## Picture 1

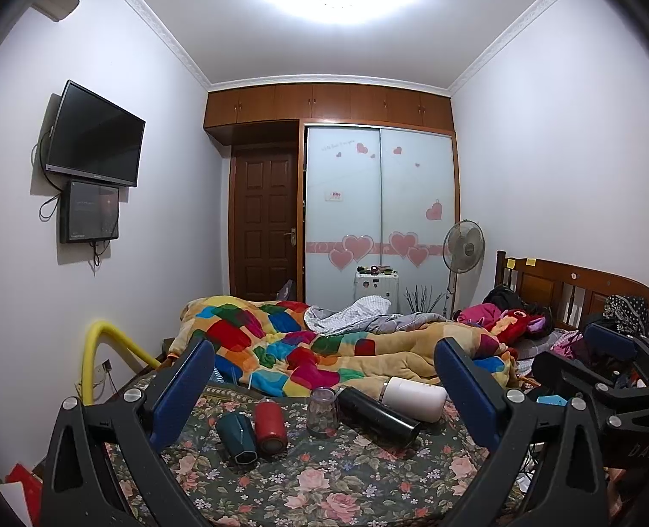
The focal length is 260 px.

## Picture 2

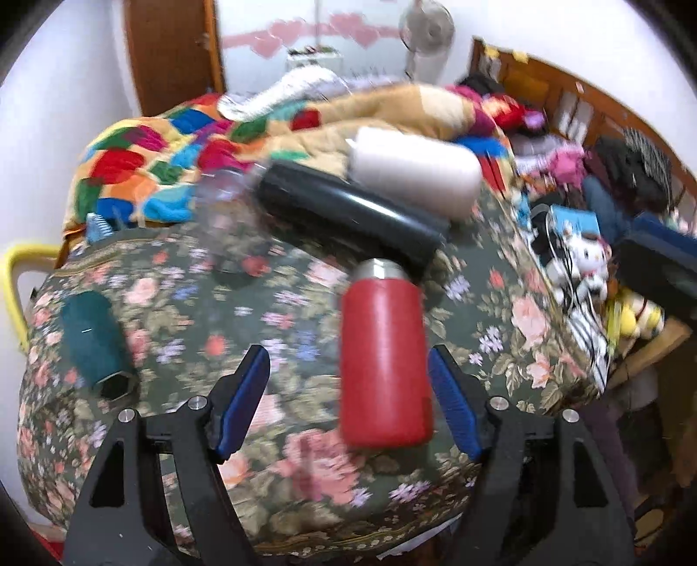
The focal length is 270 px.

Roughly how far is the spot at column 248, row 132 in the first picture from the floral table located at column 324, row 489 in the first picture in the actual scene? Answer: About 9.8 ft
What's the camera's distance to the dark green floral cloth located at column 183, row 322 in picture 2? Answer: About 0.7 ft
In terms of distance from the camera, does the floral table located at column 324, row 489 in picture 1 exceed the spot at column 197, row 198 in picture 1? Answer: Nope
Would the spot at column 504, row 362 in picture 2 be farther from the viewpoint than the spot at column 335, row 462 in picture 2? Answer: Yep
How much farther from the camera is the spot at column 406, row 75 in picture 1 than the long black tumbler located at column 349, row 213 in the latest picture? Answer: 5.9 ft
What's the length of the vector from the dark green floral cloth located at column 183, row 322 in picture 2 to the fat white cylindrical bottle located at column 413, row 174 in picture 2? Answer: About 0.9 ft
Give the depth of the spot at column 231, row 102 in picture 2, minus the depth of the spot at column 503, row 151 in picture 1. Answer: -2.5 ft
